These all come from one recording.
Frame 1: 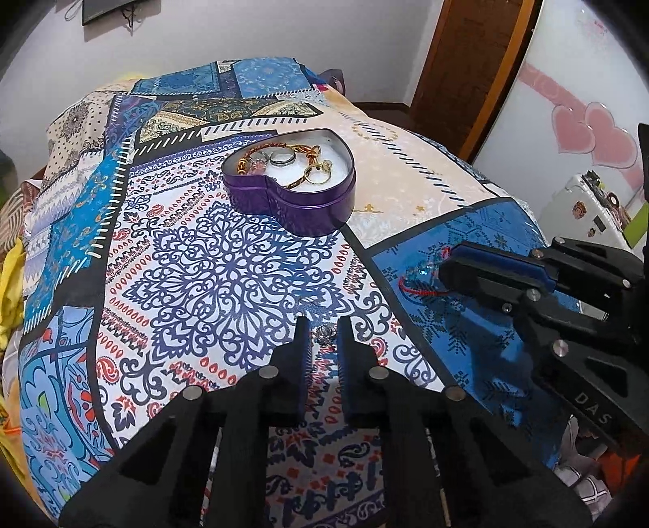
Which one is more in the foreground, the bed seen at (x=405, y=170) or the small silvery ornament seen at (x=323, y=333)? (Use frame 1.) The small silvery ornament
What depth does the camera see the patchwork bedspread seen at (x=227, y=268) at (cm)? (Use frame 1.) 14.5 centimeters
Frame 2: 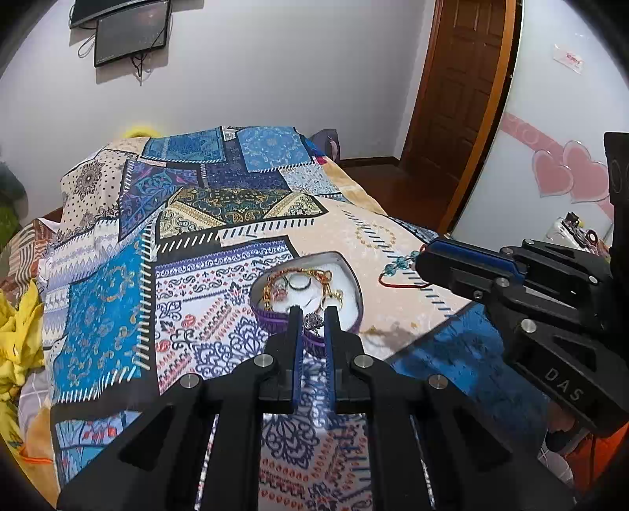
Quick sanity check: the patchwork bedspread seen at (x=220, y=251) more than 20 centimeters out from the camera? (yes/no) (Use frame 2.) Yes
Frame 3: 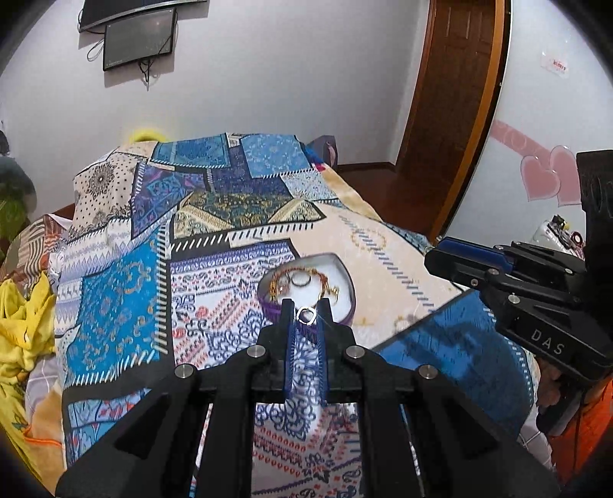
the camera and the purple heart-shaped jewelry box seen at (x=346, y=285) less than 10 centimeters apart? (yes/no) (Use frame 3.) No
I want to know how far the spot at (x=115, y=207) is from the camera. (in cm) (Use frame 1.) 16.1 centimeters
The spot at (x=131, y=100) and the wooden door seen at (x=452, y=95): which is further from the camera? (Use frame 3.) The wooden door seen at (x=452, y=95)
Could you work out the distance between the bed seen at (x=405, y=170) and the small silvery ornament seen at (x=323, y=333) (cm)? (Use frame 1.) 16.3 centimeters
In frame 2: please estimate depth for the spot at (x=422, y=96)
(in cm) 158.4 centimeters
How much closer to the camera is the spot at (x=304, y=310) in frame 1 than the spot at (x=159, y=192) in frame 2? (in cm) 21.4 centimeters
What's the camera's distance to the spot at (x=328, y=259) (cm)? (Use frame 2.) 24.1 centimeters
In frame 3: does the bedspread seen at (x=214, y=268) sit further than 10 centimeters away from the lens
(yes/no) Yes
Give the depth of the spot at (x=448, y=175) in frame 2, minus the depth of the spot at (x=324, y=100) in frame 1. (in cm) 107.8 centimeters
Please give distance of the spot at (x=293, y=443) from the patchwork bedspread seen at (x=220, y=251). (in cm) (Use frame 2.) 21.6 centimeters
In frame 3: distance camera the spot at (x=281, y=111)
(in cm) 134.3 centimeters
